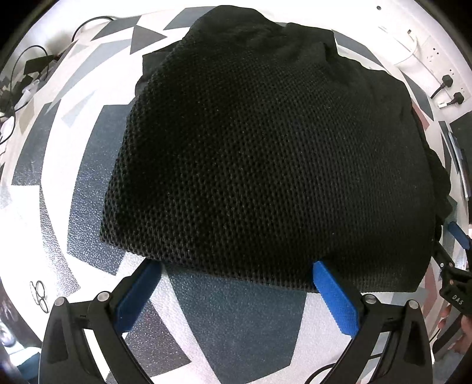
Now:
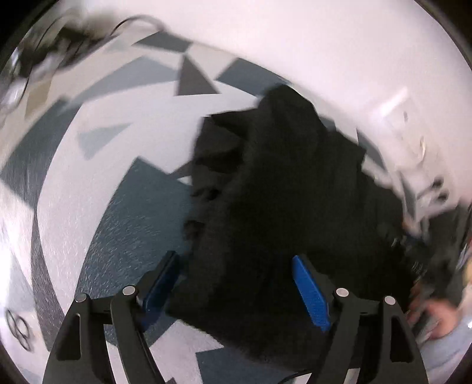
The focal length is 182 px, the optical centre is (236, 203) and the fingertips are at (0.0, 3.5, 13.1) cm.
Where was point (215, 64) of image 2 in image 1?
[164, 20]
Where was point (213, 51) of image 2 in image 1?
[161, 12]
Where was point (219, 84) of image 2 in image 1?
[167, 31]
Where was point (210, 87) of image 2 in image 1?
[160, 36]
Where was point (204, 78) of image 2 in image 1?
[154, 32]
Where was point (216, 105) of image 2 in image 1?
[163, 45]
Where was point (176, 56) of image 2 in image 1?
[129, 29]
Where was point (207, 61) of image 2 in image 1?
[156, 21]
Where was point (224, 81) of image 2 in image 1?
[172, 27]
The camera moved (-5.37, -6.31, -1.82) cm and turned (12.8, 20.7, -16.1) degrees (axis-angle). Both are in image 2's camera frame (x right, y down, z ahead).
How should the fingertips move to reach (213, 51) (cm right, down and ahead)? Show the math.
In image 1: (161, 12)
Lens distortion: noticeable, but triangulation still works here
Corrected for the turn = (161, 12) rotated by (-12.8, -20.7, 16.1) degrees = (149, 40)
Shift in x = 149 - 213 = -64 px
Pixels from centre = 149 - 236 = -87 px
Depth = (focal length * move right - pixels from centre * move ahead) / shift = (182 * (-5.37) - (-87) * (-1.82)) / (-64) = (-977.34 - 158.34) / (-64) = -1135.68 / (-64) = 17.7 cm
Right of the camera ~ -3.0 cm
Down from the camera ~ -20.0 cm
Offset = (right, down, depth) - fingertips = (-3.0, -20.0, 17.7) - (0.0, 3.5, 13.1) = (-3.0, -23.5, 4.6) cm
Would the fingertips close on that exact spot? no
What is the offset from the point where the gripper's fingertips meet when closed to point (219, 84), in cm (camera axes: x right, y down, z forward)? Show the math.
In image 1: (167, 31)
Lens distortion: noticeable, but triangulation still works here
Corrected for the turn = (167, 31) rotated by (-12.8, -20.7, 16.1) degrees = (149, 56)
Shift in x = 149 - 219 = -70 px
Pixels from centre = 149 - 236 = -87 px
Depth = (focal length * move right - pixels from centre * move ahead) / shift = (182 * (-5.37) - (-87) * (-1.82)) / (-70) = (-977.34 - 158.34) / (-70) = -1135.68 / (-70) = 16.2 cm
Right of the camera ~ -1.8 cm
Down from the camera ~ -12.4 cm
Offset = (right, down, depth) - fingertips = (-1.8, -12.4, 16.2) - (0.0, 3.5, 13.1) = (-1.8, -15.9, 3.1) cm
Would the fingertips close on that exact spot? no
